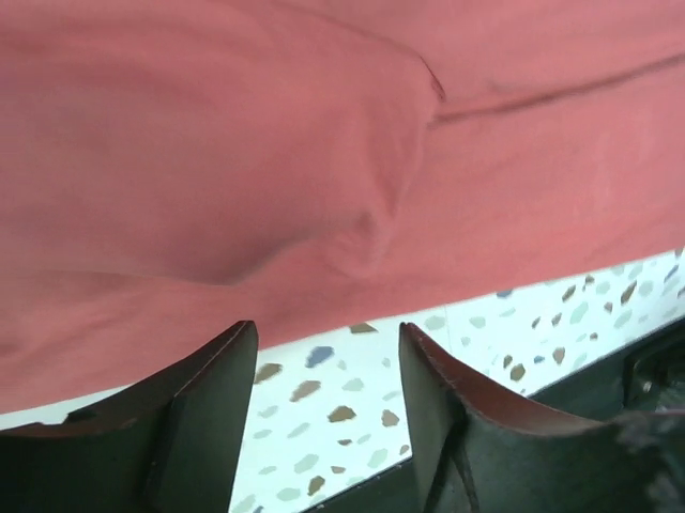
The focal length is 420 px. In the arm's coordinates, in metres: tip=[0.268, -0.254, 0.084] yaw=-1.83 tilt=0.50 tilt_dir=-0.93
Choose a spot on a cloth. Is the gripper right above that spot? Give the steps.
Cloth: pixel (305, 168)
Where the gripper would land: (285, 248)
Gap right in the picture ≈ 0.011 m
Gap up in the picture ≈ 0.040 m
Picture right, in the arm's axes = (cos(yaw), sin(yaw)) = (cos(-1.83), sin(-1.83)) = (-0.256, -0.967)
Picture up, in the arm's axes = (-sin(yaw), cos(yaw)) = (0.967, -0.256)
Move = gap right * picture right + gap up * picture up = 0.011 * (-0.256, -0.967) + 0.040 * (0.967, -0.256) = (0.036, -0.021) m
Target = tip + move = (0.268, -0.254) + (0.036, -0.021) = (0.304, -0.275) m
Distance to move = sqrt(0.036^2 + (-0.021)^2) = 0.042 m
Lined up (within 0.02 m)? 0.042 >= 0.02, so no
